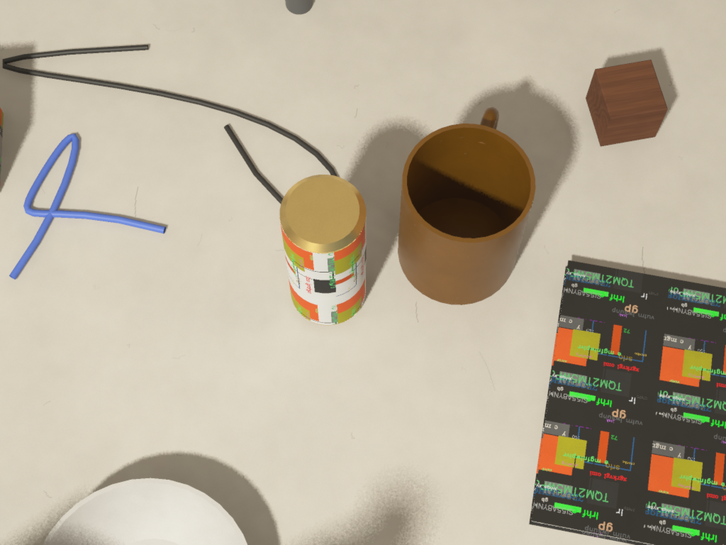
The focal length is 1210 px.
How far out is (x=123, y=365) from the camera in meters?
0.840

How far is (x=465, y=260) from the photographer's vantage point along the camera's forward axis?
0.784m

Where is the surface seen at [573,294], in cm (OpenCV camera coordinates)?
(14.7, 1.6, 84.7)

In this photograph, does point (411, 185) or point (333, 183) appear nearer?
point (333, 183)

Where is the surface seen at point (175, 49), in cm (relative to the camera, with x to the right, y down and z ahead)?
(-14.5, -17.3, 93.9)

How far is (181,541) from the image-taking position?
0.788 m

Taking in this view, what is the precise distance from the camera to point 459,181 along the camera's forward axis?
860 millimetres

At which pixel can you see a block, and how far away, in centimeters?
[626,103], 87.2 centimeters

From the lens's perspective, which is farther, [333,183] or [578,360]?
[578,360]

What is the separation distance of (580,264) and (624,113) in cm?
11.4

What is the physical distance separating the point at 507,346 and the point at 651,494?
0.454ft

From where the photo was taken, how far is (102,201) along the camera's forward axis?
0.889 metres

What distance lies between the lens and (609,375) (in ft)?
2.705

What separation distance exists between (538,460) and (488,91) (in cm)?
28.7

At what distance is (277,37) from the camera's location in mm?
943

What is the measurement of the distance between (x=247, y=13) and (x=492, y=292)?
300mm

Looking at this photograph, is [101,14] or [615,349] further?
[101,14]

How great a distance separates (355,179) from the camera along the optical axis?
896mm
